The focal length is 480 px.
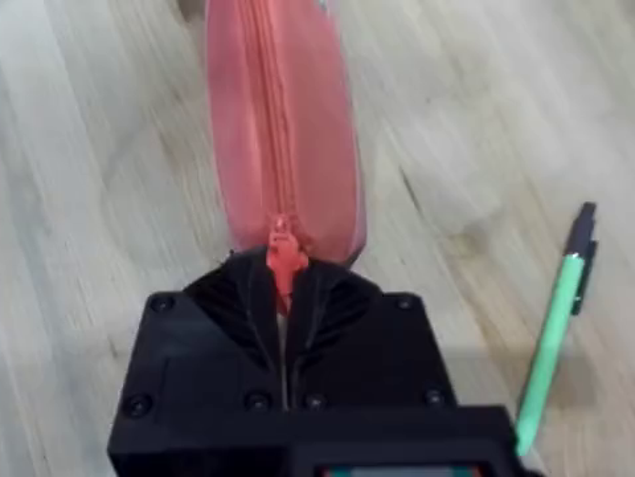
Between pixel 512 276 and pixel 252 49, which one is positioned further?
pixel 512 276

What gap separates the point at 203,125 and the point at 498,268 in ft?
0.677

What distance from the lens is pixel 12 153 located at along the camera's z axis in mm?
325

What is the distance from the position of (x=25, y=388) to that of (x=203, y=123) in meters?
0.206

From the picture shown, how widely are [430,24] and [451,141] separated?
80mm

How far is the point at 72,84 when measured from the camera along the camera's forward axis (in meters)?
0.330

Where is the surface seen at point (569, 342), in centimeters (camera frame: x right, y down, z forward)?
(14.1, 5.8, 28.4)

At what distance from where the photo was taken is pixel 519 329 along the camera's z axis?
287mm

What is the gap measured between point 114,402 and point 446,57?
302 millimetres

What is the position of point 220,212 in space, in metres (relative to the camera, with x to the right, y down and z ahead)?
(-0.063, -0.017, 0.309)

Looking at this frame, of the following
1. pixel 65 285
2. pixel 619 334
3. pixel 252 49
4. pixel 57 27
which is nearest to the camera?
pixel 252 49

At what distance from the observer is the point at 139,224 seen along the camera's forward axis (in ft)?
1.020

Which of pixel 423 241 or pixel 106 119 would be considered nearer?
pixel 423 241

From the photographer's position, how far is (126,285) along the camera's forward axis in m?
0.305

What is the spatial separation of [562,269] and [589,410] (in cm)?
7.8

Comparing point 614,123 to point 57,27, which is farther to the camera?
point 57,27

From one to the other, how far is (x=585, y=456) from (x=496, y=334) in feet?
0.252

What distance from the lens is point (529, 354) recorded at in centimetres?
28.4

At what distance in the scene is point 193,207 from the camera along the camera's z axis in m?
0.310

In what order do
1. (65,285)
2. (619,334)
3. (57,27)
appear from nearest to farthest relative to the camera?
(619,334) → (65,285) → (57,27)

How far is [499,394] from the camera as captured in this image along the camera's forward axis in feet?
0.925

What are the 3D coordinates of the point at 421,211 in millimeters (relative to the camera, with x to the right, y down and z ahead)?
(63, -17, 301)

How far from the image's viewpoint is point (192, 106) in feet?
1.053
